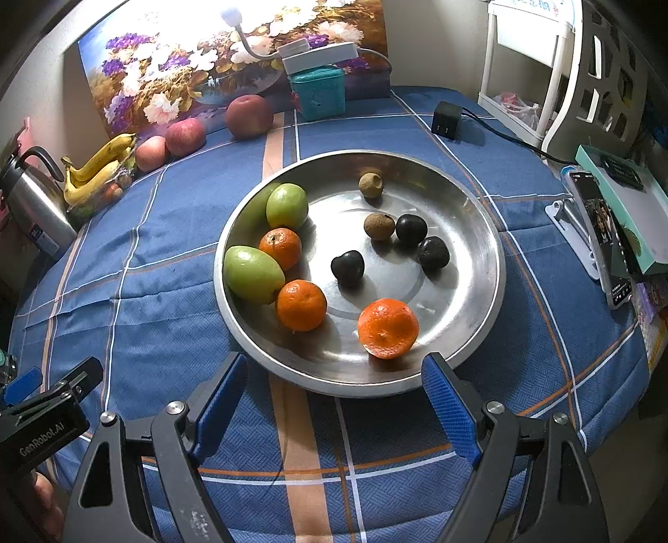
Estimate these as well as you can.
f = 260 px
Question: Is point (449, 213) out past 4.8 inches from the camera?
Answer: yes

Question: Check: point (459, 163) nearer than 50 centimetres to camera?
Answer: yes

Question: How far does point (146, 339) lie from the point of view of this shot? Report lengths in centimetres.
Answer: 19.7 centimetres

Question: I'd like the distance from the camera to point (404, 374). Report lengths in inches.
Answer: 5.8 inches

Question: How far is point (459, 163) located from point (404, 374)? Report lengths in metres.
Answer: 0.265 metres

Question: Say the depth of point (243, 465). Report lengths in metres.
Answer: 0.142 metres

